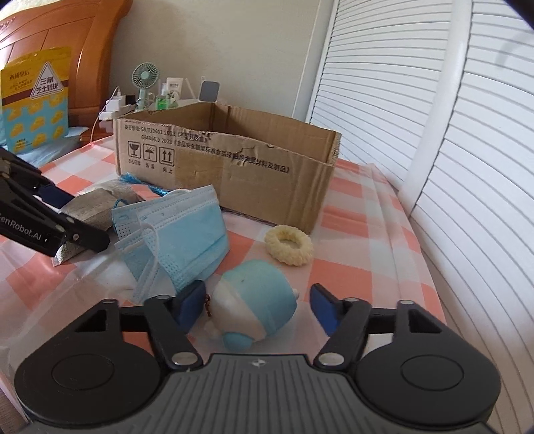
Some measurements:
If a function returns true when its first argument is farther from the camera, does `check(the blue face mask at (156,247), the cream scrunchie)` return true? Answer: no
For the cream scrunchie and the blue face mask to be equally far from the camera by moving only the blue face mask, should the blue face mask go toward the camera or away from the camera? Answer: away from the camera
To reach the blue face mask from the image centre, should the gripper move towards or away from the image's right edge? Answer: away from
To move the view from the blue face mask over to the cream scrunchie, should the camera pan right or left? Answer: right
